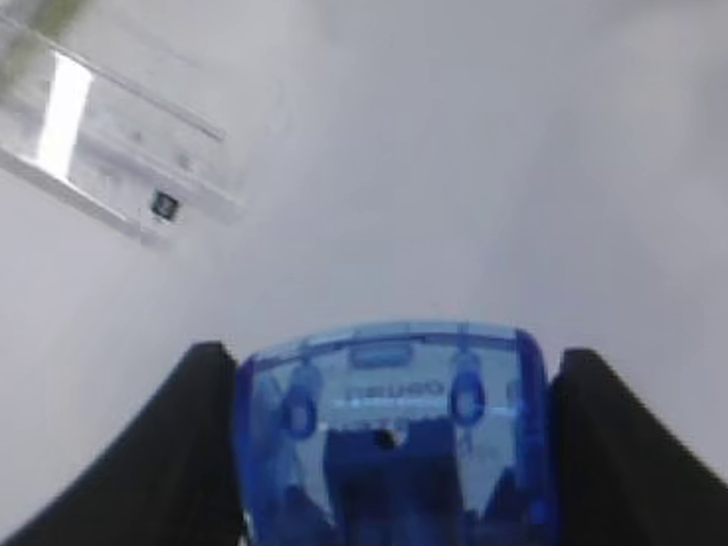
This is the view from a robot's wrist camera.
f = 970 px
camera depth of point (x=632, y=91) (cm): 17.9
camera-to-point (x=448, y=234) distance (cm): 19.9
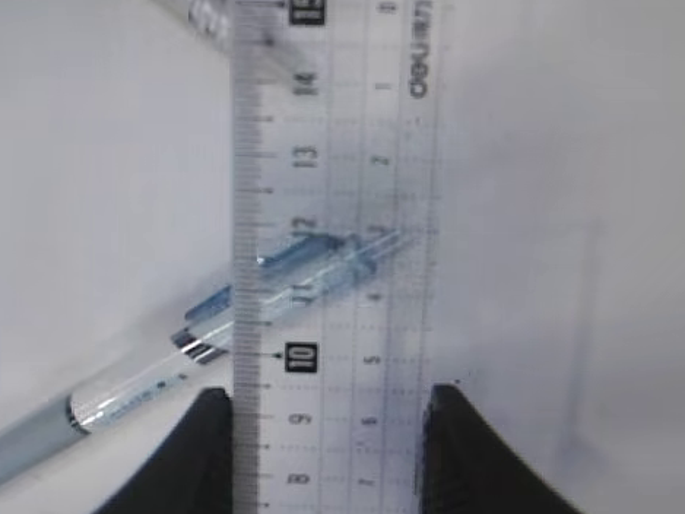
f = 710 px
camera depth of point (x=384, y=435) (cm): 12.1
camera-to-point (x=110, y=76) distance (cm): 17.9
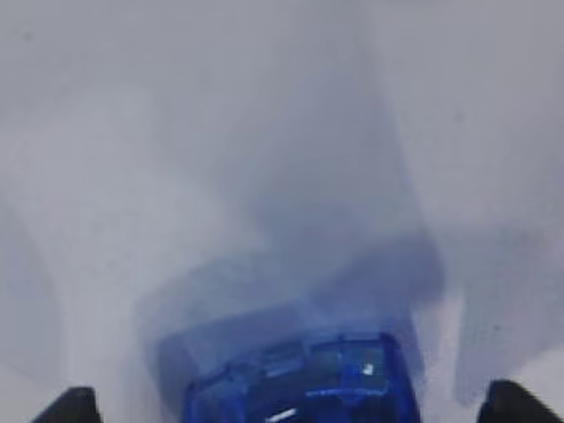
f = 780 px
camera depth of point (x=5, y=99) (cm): 11.6
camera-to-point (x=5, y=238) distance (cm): 12.3
